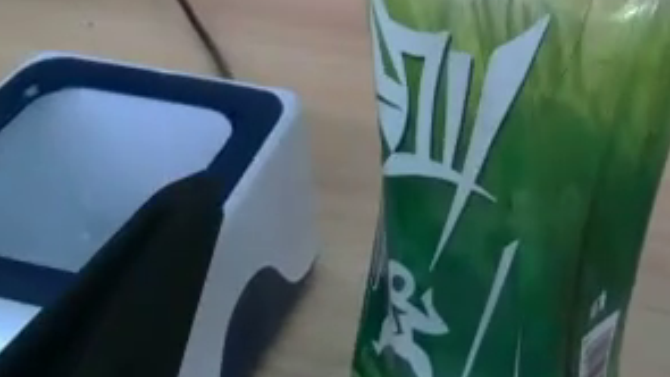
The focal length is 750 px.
Query: How far is the green bottle at [530, 200] from where the picture was taken?
Result: It's about 13.1 cm away.
Query: What's the camera depth reading for the spot at [369, 164]?
Result: The camera is 34.3 cm from the spot at [369, 164].
Query: how far is it the green bottle at [530, 200] to the spot at [146, 282]
Result: It comes to 6.7 cm.
Query: dist the spot at [369, 164] to the spot at [493, 216]?
Result: Roughly 20.9 cm in a straight line.
Query: Depth reading at the spot at [146, 282]?
Result: Estimated at 10.0 cm.
